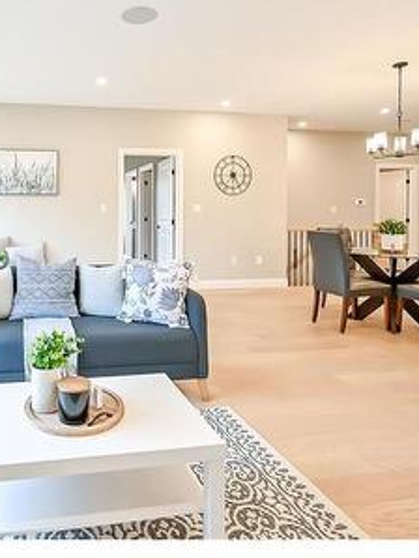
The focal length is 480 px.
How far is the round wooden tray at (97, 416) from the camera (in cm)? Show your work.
Edge pixels: (28, 418), (124, 402)
Physical span ~ 33.1 cm
Span in the image = sqrt((124 - 28)**2 + (418 - 402)**2) = 97 px
Distance = focal length * physical span / span in the image = 480 * 33.1 / 97 = 163.8 cm
